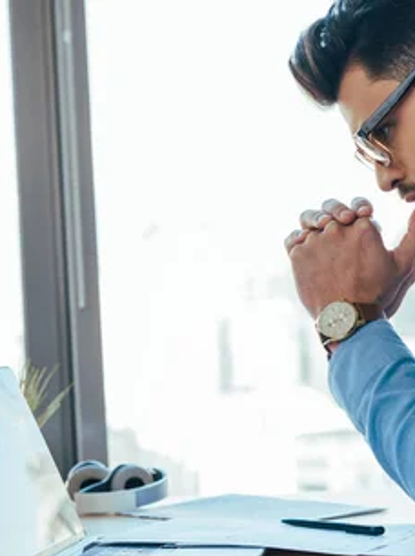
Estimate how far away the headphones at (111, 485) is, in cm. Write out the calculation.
Edges: (66, 488), (168, 488)
Physical size parallel to the image plane ≈ 16.6 cm
Apparent size = 168 - 66 = 102 px
Focal length ≈ 1190 px
Depth = focal length * physical size / apparent size = 1190 * 16.6 / 102 = 193.7 cm
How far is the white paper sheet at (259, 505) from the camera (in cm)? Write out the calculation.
Edges: (147, 505), (385, 508)
Physical size parallel to the image plane ≈ 36.2 cm
Apparent size = sqrt((385 - 147)^2 + (508 - 505)^2) = 238 px
Depth = focal length * physical size / apparent size = 1190 * 36.2 / 238 = 181.0 cm
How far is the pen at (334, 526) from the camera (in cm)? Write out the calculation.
Edges: (281, 521), (385, 531)
Physical size parallel to the image plane ≈ 13.6 cm
Apparent size = sqrt((385 - 281)^2 + (531 - 521)^2) = 104 px
Depth = focal length * physical size / apparent size = 1190 * 13.6 / 104 = 155.6 cm
